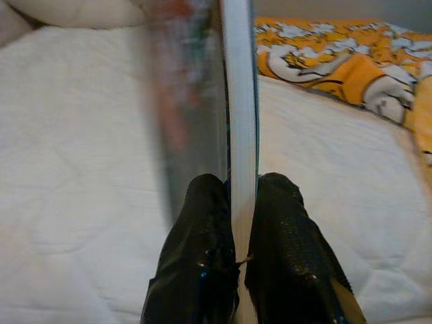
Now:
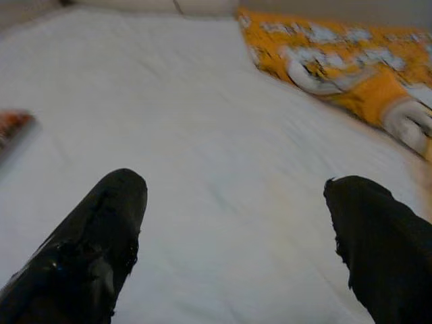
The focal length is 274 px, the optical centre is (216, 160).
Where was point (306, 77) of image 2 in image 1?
[287, 69]
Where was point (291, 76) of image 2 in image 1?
[273, 70]
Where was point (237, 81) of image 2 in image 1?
hidden
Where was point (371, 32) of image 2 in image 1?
[333, 24]
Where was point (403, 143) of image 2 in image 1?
[383, 115]
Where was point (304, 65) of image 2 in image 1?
[282, 59]
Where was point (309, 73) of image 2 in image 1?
[289, 65]
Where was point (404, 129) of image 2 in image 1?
[383, 103]
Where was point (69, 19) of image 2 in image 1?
[43, 40]
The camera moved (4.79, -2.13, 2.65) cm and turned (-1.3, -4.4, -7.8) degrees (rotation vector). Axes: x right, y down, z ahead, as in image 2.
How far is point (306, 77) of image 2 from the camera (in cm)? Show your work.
Match in image 1: (287, 69)
Lens distortion: small
With the camera's turn undone = (287, 69) rotated by (1.3, 4.4, 7.8) degrees = (323, 72)
Shift in x = 323 - 306 = 17 px
Pixels from centre = 323 - 216 = 107 px
Depth = (focal length * move right - pixels from centre * move ahead) / shift = (274 * 4.79 - 107 * 2.65) / 17 = (1312.46 - 283.55) / 17 = 1028.91 / 17 = 60.5 cm
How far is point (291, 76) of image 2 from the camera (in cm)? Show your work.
Match in image 1: (273, 70)
Lens distortion: small
With the camera's turn undone = (273, 70) rotated by (1.3, 4.4, 7.8) degrees = (308, 71)
Shift in x = 308 - 291 = 17 px
Pixels from centre = 308 - 216 = 92 px
Depth = (focal length * move right - pixels from centre * move ahead) / shift = (274 * 4.79 - 92 * 2.65) / 17 = (1312.46 - 243.8) / 17 = 1068.66 / 17 = 62.9 cm
